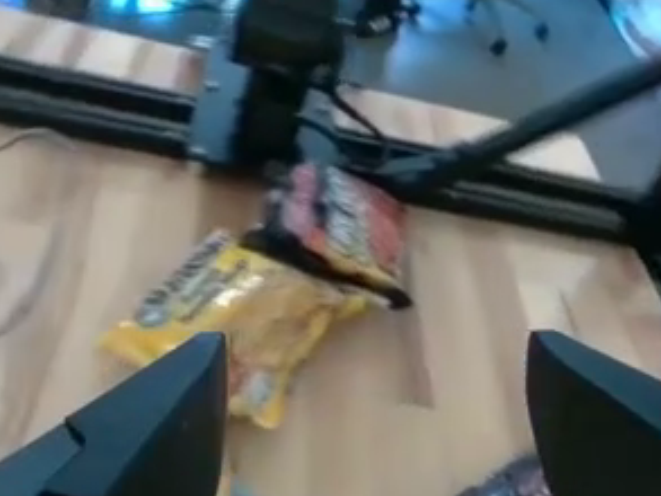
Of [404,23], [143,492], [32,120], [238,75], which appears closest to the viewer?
[143,492]

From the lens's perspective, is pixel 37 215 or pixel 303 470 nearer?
pixel 303 470

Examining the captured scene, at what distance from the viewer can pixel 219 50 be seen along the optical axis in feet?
2.350

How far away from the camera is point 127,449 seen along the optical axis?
0.069m

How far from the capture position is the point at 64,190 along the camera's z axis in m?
0.547

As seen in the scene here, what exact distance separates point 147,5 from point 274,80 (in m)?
1.837

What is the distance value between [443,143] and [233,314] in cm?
39.5

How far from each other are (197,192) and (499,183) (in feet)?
1.003

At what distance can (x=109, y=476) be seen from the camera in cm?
6.4

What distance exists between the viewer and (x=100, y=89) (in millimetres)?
623

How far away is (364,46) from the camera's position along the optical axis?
2.682 metres

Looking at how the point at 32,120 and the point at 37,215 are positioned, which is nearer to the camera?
the point at 37,215

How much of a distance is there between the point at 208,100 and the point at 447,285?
0.861 ft

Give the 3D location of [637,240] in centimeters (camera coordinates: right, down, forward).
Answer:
(30.6, -0.8, 74.0)

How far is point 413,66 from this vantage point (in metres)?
2.672

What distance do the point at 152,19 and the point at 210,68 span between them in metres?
1.628

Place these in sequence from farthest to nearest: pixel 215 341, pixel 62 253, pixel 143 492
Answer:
pixel 62 253
pixel 215 341
pixel 143 492

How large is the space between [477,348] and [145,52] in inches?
16.68

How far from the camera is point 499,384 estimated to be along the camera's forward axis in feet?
1.747

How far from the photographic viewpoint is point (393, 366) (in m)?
0.514

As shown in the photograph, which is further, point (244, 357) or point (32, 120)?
point (32, 120)

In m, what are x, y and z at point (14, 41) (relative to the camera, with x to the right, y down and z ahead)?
(-0.288, -0.188, 0.650)

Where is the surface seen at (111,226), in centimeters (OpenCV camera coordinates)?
(-16.2, -1.6, 53.3)
